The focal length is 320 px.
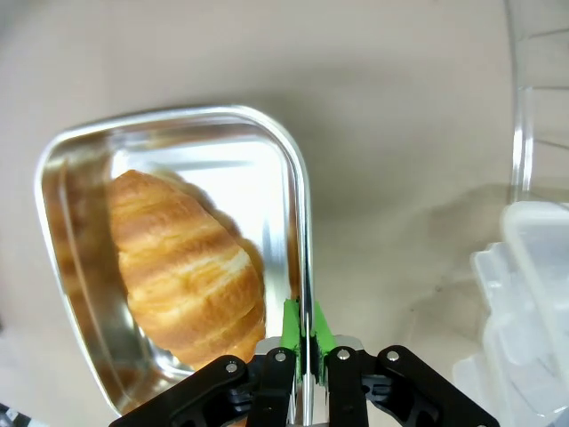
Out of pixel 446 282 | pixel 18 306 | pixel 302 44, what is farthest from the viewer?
pixel 18 306

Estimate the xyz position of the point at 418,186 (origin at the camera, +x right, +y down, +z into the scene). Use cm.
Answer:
(8.6, -2.3, 18.8)

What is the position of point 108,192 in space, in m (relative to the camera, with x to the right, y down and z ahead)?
(-0.110, -0.020, 0.189)

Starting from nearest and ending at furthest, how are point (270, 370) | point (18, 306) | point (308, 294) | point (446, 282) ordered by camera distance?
point (270, 370), point (308, 294), point (446, 282), point (18, 306)

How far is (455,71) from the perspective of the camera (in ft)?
0.529

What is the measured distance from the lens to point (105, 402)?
328 mm

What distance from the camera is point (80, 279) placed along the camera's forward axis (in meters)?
0.180

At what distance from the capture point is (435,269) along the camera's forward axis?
20.3 centimetres

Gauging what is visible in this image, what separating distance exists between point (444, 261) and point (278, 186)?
0.406ft

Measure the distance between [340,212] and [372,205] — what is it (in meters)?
0.021

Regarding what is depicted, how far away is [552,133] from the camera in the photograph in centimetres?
15.8

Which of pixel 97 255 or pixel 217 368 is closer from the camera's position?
pixel 217 368

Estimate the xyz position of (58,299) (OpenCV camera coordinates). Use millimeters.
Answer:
(-226, 77, 272)

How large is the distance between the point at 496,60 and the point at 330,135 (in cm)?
12.3

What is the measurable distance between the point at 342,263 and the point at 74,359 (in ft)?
1.075

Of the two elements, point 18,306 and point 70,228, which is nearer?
point 70,228

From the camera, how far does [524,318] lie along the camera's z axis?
0.353ft

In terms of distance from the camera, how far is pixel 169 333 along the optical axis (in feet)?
0.554

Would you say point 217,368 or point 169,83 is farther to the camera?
point 169,83

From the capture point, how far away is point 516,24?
0.140 meters

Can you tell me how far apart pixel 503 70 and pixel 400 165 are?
0.098 meters

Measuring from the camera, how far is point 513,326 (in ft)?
0.353

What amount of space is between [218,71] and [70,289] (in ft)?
0.545
